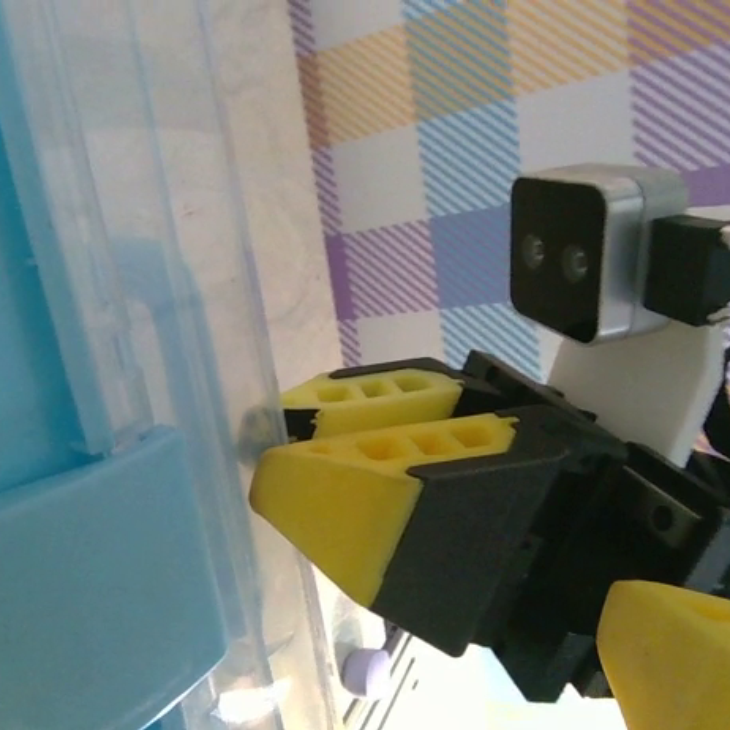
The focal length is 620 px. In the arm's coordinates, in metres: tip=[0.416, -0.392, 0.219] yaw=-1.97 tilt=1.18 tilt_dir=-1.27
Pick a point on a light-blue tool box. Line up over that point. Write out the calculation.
Light-blue tool box: pixel (24, 285)
Spot straight below the gripper: (124, 600)
Error right in the picture ~ -0.017 m
Error up in the picture ~ 0.054 m
Picture right, in the arm's axes = (cos(yaw), sin(yaw)) = (cos(-1.97), sin(-1.97)) = (-0.389, -0.921)
Picture up, in the arm's axes = (-sin(yaw), cos(yaw)) = (0.921, -0.389)
Move = error right * picture right + error up * picture up = -0.017 * (-0.389, -0.921) + 0.054 * (0.921, -0.389) = (0.056, -0.005) m
New position = tip + move = (0.416, -0.392) + (0.056, -0.005) = (0.472, -0.397) m
Distance to move = sqrt(0.056**2 + (-0.005)**2) = 0.056 m
Lined up before moving (within 0.02 m)? 0.056 >= 0.02, so no
